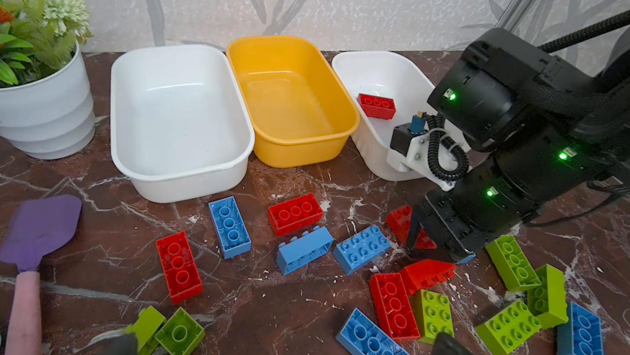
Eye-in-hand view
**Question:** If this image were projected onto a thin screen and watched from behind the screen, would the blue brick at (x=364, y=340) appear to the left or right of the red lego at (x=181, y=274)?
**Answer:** Left.

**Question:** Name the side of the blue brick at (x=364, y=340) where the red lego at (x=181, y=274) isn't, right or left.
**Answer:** Right.

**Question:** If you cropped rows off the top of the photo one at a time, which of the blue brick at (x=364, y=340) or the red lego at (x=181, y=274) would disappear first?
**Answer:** The red lego.

